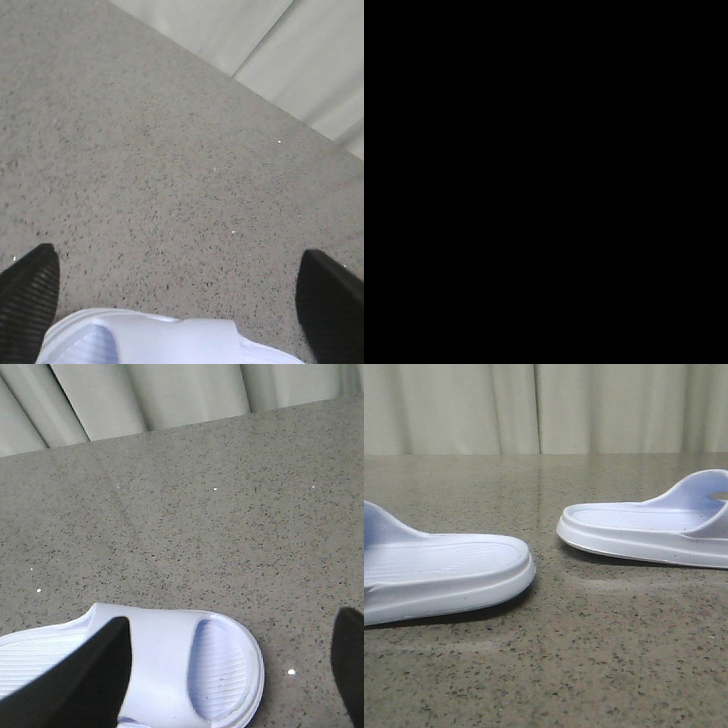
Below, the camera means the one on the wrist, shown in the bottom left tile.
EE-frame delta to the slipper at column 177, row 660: left by 1.4 inches; down by 3.7 inches; forward by 4.3 inches
